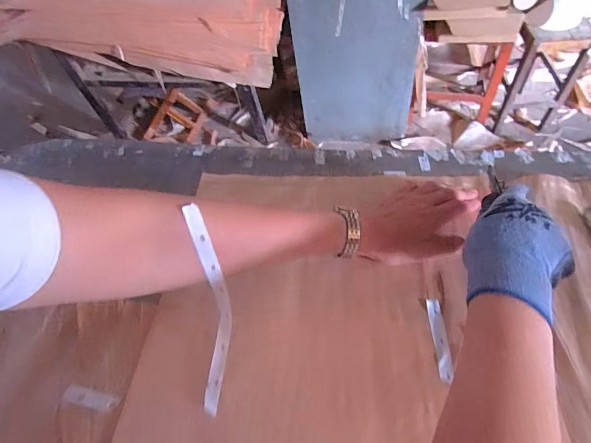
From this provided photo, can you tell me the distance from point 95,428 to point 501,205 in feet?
1.497

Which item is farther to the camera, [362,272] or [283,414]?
[362,272]

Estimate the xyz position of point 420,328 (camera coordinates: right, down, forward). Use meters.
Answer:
(0.130, 0.110, 0.366)

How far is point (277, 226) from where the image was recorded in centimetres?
35.0

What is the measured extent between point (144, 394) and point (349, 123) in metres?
1.310

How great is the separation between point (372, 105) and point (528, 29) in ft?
1.929

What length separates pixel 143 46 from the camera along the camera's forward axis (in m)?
1.227

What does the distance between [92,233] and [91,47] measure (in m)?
1.272

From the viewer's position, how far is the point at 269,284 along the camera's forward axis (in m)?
0.410

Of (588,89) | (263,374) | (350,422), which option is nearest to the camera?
(350,422)

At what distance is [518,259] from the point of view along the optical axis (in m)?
0.281

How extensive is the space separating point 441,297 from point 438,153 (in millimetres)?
235

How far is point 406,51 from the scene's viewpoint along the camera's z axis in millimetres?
1242

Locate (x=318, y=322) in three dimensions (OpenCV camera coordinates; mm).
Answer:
(25, 109, 392)

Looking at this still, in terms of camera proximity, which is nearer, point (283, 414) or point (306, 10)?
point (283, 414)

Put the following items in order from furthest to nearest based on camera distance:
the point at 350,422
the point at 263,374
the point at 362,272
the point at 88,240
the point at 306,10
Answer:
the point at 306,10, the point at 362,272, the point at 263,374, the point at 350,422, the point at 88,240

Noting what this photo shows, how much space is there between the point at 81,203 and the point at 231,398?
0.219 meters

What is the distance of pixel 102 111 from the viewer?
1730mm

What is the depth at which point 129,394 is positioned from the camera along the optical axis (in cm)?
36.8

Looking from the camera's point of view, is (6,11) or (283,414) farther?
(6,11)

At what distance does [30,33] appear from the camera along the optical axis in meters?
1.304

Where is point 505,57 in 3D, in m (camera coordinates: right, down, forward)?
(0.853, -0.664, 1.413)

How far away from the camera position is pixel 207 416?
0.347m
